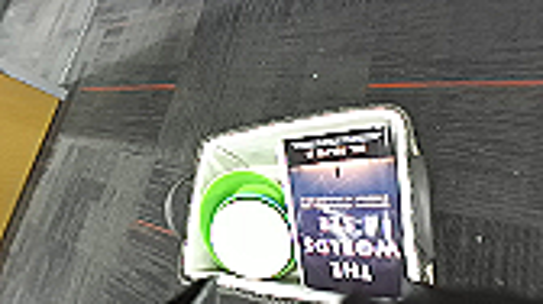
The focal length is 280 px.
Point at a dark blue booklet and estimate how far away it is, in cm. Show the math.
Pixel: (340, 182)
Edge pixels: (291, 220), (397, 210)
Span in pixels = √((397 − 291)² + (220 − 210)²) = 106 px
True span ≈ 15.8 cm
Distance = focal length × true span ÷ span in pixels = 280 × 15.8 ÷ 106 = 41.7 cm
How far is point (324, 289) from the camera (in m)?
0.442
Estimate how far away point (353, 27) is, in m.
0.689
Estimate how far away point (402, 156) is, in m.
0.386
